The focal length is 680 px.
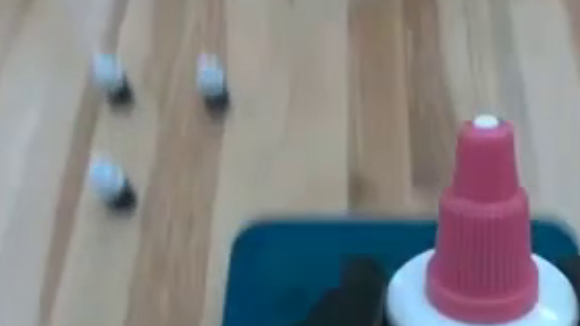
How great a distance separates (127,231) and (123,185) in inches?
1.21

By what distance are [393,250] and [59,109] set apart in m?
0.280

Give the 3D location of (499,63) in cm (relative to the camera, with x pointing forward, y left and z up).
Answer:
(49.8, -16.1, 7.7)

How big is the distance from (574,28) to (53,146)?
0.400m

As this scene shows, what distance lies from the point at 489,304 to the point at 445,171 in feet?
1.253

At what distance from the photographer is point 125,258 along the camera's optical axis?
0.450m

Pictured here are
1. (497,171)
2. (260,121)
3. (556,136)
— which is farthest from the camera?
(260,121)

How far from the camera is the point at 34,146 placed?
1.660 feet

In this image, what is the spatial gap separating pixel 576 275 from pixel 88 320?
1.257ft

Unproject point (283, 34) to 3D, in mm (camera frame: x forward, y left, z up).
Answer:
(538, 3, 101)

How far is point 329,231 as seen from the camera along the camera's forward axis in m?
0.374

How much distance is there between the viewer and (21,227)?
471 millimetres

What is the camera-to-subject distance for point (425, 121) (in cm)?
47.9

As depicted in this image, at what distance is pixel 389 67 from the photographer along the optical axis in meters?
0.508

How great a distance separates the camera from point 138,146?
0.496 m

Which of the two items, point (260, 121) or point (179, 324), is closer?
point (179, 324)

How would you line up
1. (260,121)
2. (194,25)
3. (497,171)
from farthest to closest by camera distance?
(194,25), (260,121), (497,171)

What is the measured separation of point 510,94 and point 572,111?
0.155ft

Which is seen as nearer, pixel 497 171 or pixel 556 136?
pixel 497 171

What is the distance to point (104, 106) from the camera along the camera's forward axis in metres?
0.519

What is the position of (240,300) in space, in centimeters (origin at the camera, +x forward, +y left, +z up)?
(36.7, 2.5, -7.3)

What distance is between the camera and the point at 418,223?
1.186 feet

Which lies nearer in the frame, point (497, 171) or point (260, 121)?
point (497, 171)
